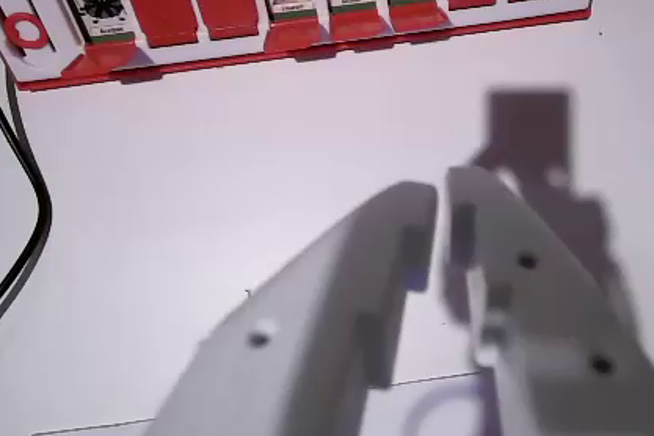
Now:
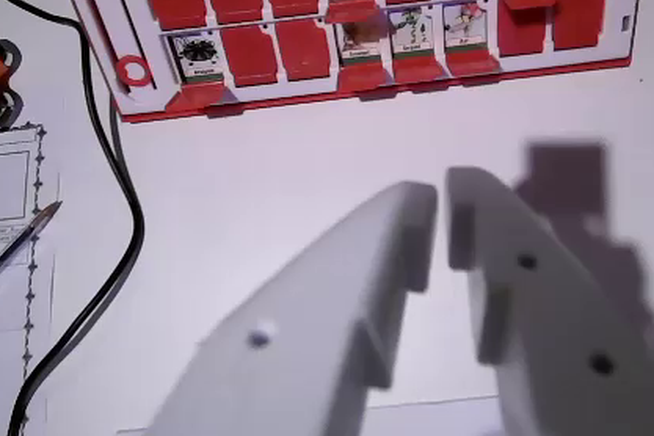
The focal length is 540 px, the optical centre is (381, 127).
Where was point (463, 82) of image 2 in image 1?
[410, 39]
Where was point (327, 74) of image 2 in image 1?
[255, 32]
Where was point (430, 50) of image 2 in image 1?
[372, 4]
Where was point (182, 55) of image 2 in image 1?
[84, 11]
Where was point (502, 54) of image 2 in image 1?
[452, 6]
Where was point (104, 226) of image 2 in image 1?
[4, 210]
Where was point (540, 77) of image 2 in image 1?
[493, 32]
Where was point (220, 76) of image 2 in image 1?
[130, 35]
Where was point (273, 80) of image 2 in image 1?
[193, 40]
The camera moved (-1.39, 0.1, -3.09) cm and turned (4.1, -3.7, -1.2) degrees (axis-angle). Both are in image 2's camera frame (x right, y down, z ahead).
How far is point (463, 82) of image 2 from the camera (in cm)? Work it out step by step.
Same point in image 1: (410, 39)
Lens distortion: small
Corrected for the turn = (410, 39) rotated by (-4.1, 3.7, 1.2) degrees = (446, 79)
Shift in x = 446 - 463 = -17 px
Pixels from centre = 446 - 381 = 65 px
Depth = (focal length × move right - pixels from centre × move ahead) / shift = (540 × (-1.39) - 65 × (-3.09)) / (-17) = (-750.6 - (-200.85)) / (-17) = -549.75 / (-17) = 32.3 cm
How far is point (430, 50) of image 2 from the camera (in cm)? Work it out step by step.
Same point in image 1: (372, 4)
Lens distortion: small
Corrected for the turn = (372, 4) rotated by (-4.1, 3.7, 1.2) degrees = (409, 44)
Shift in x = 409 - 430 = -21 px
Pixels from centre = 409 - 381 = 28 px
Depth = (focal length × move right - pixels from centre × move ahead) / shift = (540 × (-1.39) - 28 × (-3.09)) / (-21) = (-750.6 - (-86.52)) / (-21) = -664.08 / (-21) = 31.6 cm
